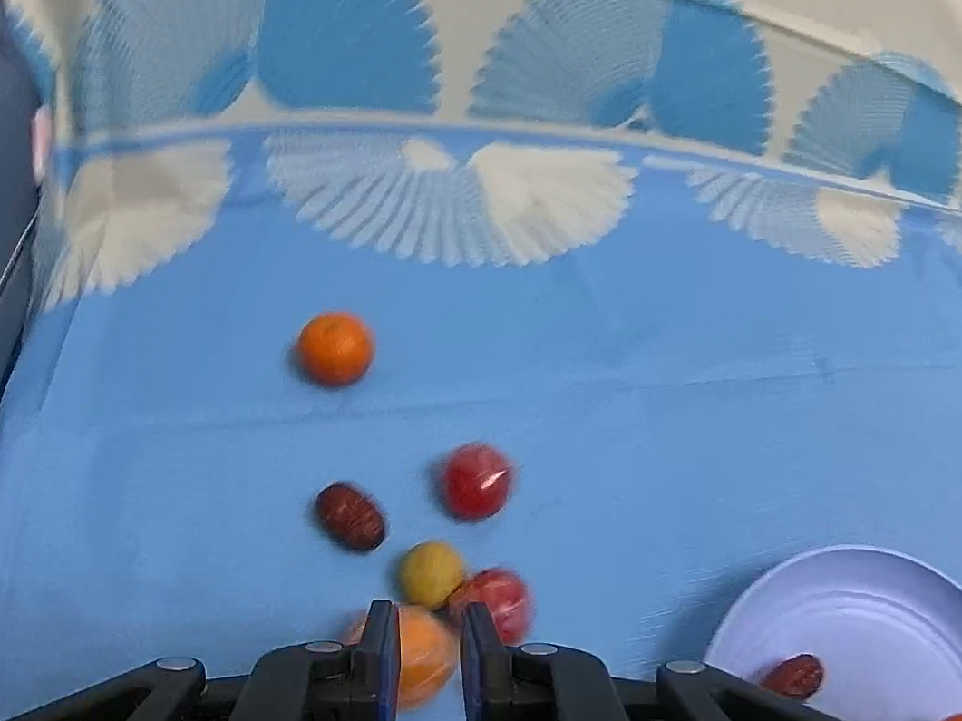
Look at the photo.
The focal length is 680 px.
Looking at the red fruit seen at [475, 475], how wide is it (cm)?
3.0cm
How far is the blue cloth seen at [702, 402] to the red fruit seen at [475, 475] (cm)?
14.9cm
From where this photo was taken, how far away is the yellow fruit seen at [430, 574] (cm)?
26.1cm
